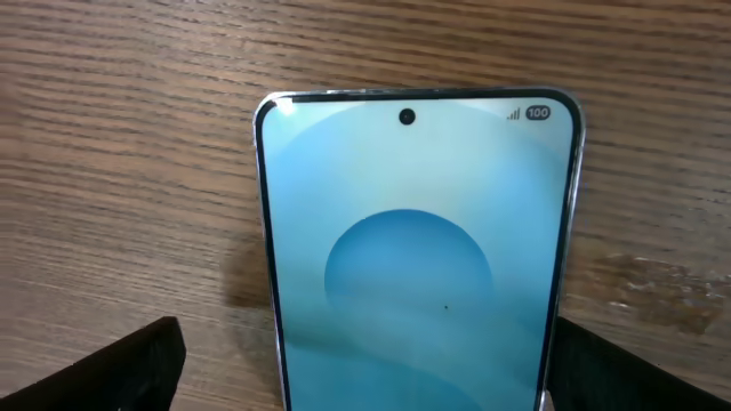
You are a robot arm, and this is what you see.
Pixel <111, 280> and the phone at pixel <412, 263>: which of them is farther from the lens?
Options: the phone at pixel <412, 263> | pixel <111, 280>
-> pixel <111, 280>
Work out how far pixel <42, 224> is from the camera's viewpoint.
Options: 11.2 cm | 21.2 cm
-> 11.2 cm
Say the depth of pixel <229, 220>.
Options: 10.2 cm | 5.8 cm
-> 10.2 cm
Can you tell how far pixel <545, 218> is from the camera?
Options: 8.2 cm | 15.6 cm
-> 8.2 cm
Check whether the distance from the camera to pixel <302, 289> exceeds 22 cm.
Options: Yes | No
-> No
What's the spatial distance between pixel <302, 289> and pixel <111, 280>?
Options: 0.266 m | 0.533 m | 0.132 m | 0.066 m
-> 0.066 m
